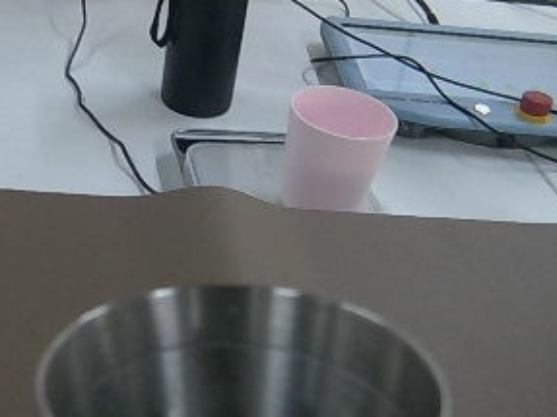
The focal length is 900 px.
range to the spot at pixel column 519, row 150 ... 91.5 centimetres
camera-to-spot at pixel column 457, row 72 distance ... 97.5 centimetres
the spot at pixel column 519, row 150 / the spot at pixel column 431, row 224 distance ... 36.8 centimetres
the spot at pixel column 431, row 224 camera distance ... 57.9 centimetres
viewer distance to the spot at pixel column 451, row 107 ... 90.0 centimetres
